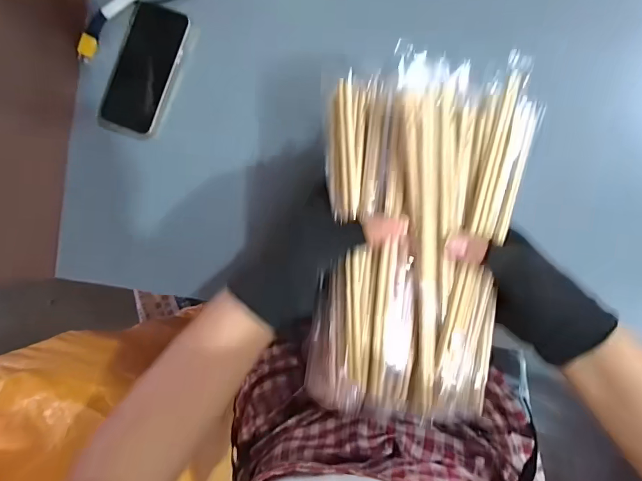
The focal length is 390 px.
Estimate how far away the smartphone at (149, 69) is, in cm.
45.8
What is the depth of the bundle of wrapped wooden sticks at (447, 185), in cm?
30.6
